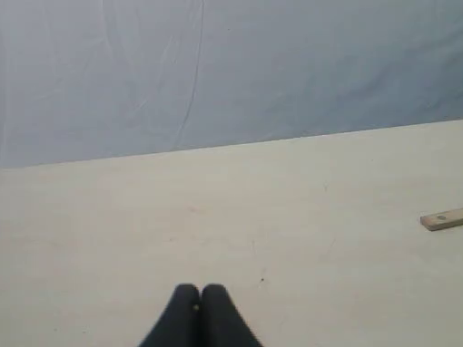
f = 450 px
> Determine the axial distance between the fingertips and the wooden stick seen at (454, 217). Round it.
about 32 cm
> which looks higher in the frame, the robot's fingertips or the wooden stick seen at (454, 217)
the wooden stick seen at (454, 217)
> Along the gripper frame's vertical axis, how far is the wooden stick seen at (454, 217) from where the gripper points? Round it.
down by 11 cm
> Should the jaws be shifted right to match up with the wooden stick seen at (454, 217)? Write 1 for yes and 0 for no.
1
